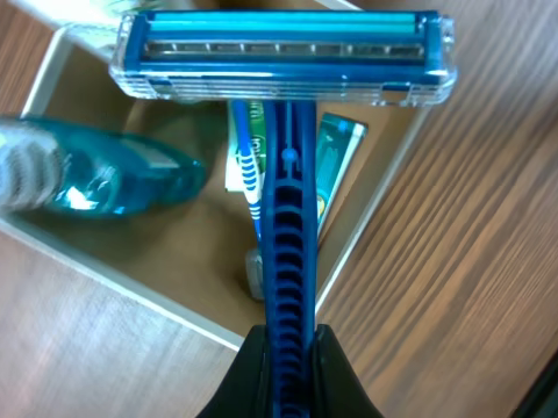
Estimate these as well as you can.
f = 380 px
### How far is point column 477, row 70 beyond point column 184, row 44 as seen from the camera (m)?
approx. 0.211 m

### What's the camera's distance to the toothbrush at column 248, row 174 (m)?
approx. 0.260 m

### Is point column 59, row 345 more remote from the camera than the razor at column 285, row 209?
yes

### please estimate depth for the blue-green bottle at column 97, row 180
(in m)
approx. 0.167 m

